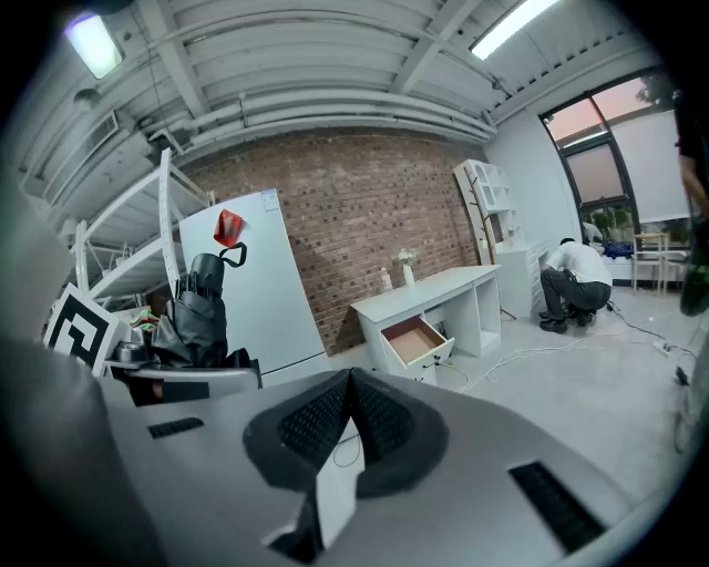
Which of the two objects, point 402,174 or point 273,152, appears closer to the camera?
point 273,152

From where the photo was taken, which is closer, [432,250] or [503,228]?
[432,250]

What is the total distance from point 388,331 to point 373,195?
1.23 meters

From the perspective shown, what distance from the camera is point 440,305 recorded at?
153.4 cm

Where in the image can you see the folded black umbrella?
[199,308]

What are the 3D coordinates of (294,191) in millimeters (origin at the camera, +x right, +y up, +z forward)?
(-568, 811, 1248)

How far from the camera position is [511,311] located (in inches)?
61.58

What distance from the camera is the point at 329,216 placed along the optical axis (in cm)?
134.7

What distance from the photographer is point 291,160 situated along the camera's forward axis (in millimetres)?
1221

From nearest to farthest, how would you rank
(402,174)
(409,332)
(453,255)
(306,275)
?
1. (409,332)
2. (306,275)
3. (402,174)
4. (453,255)

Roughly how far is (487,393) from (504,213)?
7.692ft

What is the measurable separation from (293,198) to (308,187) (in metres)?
0.17

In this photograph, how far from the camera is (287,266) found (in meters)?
0.71

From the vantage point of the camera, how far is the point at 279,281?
0.70m

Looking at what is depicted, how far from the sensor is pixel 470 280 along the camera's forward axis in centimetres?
106.1

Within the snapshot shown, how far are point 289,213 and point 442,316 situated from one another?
5.523 feet

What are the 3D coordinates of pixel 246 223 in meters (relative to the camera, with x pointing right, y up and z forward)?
(-0.509, 0.281, 0.629)

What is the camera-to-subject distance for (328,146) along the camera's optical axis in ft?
4.29
